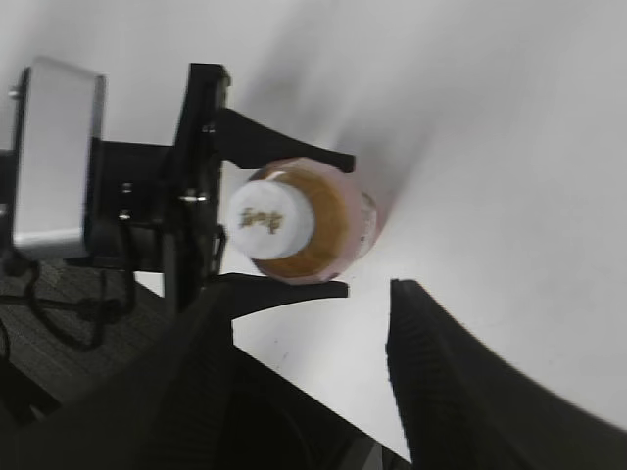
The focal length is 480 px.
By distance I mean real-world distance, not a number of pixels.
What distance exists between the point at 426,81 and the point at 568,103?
9.9 cm

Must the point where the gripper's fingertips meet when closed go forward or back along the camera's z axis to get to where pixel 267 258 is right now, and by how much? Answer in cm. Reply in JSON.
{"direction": "forward", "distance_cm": 4.5}

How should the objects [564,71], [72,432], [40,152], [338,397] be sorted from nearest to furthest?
1. [72,432]
2. [40,152]
3. [564,71]
4. [338,397]

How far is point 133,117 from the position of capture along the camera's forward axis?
0.41 metres

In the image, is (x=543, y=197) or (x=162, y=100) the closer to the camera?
(x=543, y=197)

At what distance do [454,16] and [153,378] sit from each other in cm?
34.7

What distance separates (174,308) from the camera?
0.23 meters

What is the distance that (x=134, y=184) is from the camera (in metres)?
0.21

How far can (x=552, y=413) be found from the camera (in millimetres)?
68

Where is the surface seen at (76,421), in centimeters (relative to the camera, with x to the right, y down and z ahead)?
(-3.3, 2.8, 6.6)

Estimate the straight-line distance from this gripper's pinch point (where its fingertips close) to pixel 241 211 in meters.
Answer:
0.06

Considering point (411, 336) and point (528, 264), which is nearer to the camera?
point (411, 336)

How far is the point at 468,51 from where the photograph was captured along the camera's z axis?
0.35 meters

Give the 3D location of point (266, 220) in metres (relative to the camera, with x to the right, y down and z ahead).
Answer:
(-0.017, 0.001, 0.166)

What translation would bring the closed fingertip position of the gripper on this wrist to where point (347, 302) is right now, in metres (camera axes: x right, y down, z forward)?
(0.026, 0.042, 0.262)

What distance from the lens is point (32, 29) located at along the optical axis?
1.392ft

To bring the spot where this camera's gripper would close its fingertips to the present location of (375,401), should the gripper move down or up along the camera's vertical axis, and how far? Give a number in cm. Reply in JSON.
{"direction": "down", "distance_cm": 12.2}

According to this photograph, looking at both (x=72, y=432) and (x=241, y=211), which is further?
(x=241, y=211)

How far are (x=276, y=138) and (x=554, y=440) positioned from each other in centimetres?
19.5

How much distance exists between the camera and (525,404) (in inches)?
2.75

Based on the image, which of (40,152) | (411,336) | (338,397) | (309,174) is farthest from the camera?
(338,397)

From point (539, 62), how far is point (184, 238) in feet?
0.90

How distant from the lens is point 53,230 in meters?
0.16

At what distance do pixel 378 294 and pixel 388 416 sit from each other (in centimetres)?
9.8

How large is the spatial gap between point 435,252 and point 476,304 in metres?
0.05

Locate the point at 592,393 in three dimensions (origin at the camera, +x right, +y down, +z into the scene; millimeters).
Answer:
(201, 128, 352)

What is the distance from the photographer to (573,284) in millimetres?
348
